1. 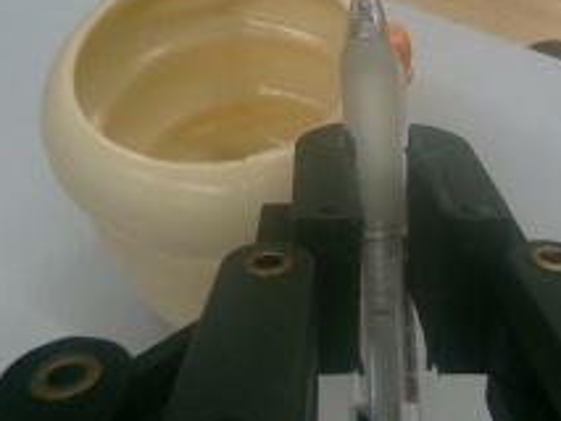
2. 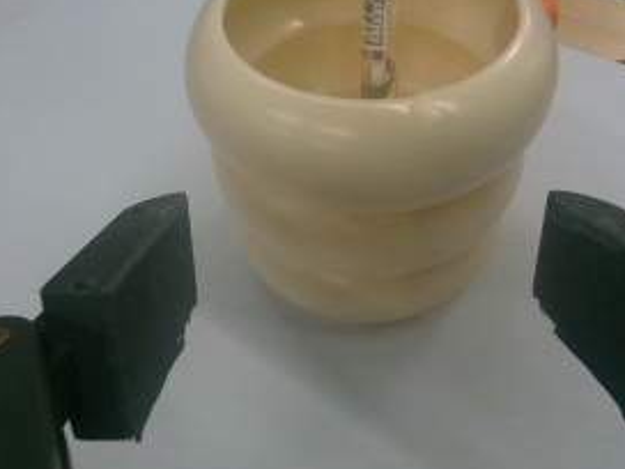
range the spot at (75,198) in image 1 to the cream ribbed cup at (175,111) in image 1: 0.076 metres
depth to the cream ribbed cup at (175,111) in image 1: 0.220 metres
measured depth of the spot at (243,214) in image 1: 0.137 metres
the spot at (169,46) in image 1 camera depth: 0.197 metres
